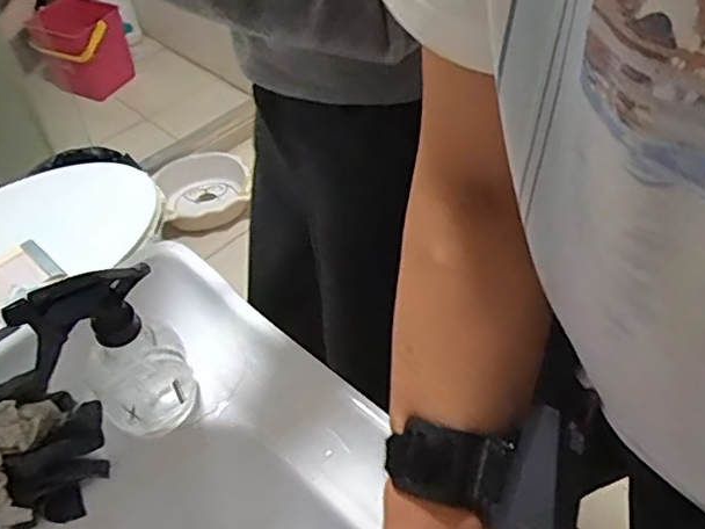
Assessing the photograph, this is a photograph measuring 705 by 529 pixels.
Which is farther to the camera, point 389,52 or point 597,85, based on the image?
point 389,52

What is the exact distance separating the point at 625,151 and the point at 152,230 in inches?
45.11

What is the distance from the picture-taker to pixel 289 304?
96.0cm

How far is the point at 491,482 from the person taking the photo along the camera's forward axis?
12.51 inches

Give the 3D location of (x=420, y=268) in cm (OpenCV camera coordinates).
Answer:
(3.4, 0.2, 33.0)

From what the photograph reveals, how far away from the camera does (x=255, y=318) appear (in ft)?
1.84

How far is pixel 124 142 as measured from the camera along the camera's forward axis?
212.2cm

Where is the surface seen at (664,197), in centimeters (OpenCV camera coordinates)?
(9.9, -2.1, 20.9)

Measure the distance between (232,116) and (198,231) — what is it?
18.49 inches

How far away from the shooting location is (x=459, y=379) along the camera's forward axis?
323 mm

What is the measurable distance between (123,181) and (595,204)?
130.0 centimetres

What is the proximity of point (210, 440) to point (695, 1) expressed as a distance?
44.9cm

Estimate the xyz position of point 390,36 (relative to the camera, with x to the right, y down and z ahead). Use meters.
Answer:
(0.025, -0.149, 0.437)

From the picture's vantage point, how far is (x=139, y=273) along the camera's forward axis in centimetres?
46.0

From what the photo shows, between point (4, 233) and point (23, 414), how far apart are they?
0.98m

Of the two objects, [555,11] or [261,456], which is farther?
[261,456]

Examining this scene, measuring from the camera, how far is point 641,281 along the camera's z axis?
0.734ft

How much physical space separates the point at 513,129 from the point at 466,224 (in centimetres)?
8.2

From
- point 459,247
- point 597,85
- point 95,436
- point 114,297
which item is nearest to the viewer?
point 597,85

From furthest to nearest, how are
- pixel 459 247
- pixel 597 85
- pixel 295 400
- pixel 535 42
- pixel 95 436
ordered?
pixel 295 400 > pixel 95 436 > pixel 459 247 > pixel 535 42 > pixel 597 85

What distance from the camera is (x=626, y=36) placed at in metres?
0.18

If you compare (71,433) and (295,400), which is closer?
(71,433)

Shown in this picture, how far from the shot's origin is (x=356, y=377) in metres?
0.72
